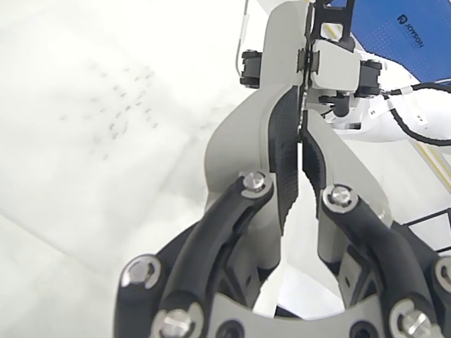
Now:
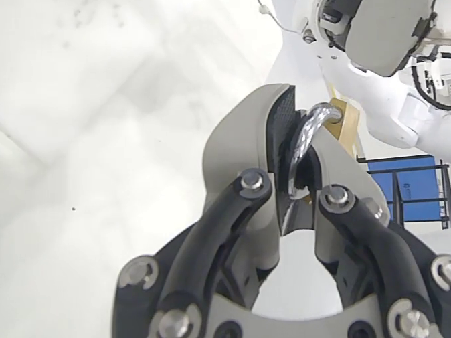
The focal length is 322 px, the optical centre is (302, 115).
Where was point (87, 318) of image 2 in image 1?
out of view
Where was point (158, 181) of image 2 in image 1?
hidden
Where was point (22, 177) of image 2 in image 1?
[80, 289]
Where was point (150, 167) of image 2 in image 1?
hidden
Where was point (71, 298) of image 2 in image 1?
out of view
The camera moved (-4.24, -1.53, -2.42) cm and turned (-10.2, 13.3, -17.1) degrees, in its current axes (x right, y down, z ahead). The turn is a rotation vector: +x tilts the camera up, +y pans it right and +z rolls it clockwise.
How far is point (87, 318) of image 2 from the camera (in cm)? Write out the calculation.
Same point in image 1: out of view, so can't triangulate
Estimated depth ≈ 26.7 cm
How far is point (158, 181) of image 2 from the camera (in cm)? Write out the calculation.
Same point in image 1: hidden, so can't triangulate
Estimated depth ≈ 36.5 cm
